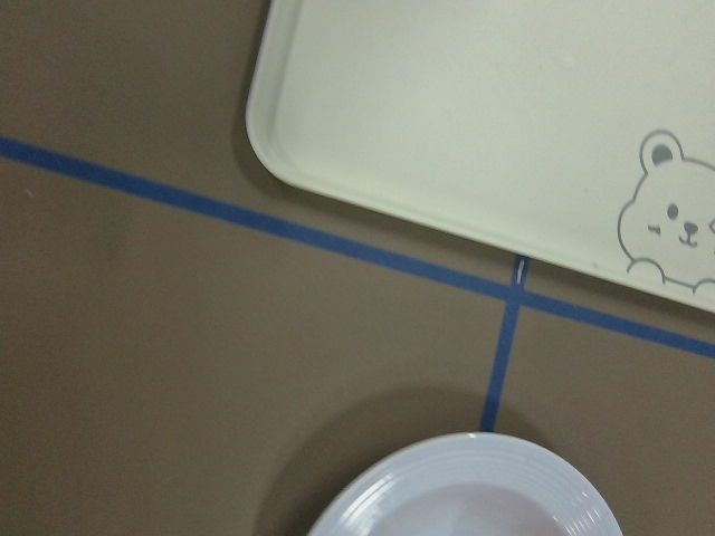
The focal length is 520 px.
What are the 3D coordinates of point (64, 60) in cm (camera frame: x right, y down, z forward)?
(-16.4, -11.7, 28.8)

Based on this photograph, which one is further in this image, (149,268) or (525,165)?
(525,165)

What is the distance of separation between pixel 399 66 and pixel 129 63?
0.524ft

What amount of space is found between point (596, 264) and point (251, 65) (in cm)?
25.7

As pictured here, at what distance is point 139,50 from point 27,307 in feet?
0.51

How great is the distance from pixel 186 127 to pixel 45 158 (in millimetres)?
77

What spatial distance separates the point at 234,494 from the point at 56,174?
20.6cm

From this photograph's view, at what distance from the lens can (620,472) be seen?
0.36m

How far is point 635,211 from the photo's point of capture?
1.185 feet

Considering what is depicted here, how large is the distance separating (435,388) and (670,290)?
0.608ft

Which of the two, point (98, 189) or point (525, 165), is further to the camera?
point (525, 165)

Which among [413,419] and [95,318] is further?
[413,419]

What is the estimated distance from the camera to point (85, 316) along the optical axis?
0.29m

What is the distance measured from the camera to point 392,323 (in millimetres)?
324

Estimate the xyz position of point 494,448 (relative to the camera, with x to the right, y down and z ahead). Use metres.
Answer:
(0.079, 0.102, 0.300)

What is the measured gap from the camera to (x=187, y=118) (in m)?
0.30

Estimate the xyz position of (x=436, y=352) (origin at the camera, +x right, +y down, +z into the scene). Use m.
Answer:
(0.050, 0.052, 0.330)

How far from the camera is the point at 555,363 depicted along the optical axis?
347 millimetres

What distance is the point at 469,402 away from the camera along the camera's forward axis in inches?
13.14

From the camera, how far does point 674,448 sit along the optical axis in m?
0.36

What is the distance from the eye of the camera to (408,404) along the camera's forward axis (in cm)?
32.5
